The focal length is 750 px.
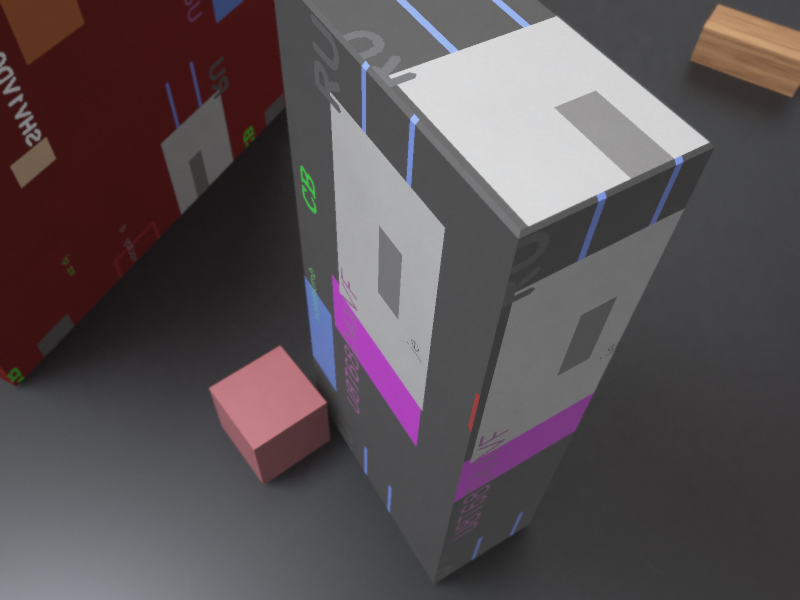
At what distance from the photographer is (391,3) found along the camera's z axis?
0.14 metres

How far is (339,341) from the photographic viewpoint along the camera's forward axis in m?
0.23

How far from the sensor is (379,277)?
173 millimetres

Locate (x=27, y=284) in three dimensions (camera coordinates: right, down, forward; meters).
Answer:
(-0.137, -0.006, 0.277)

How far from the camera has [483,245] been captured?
12.2 centimetres

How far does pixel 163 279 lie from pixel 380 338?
0.554 ft

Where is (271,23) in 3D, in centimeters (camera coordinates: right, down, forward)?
(-6.0, -13.0, 35.4)

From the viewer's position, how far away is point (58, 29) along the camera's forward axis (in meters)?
0.24

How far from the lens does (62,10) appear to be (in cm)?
24.2

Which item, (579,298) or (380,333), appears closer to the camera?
(579,298)

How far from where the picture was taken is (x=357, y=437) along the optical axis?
0.868 ft

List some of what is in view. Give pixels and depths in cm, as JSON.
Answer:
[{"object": "cube", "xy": [271, 413], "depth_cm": 25.9}]

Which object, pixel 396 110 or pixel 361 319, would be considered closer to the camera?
pixel 396 110

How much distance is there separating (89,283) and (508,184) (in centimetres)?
24.1

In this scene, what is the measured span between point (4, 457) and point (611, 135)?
0.25m

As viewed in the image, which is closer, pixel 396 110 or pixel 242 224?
pixel 396 110

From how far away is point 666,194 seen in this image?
0.13 m

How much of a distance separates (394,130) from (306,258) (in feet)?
0.32
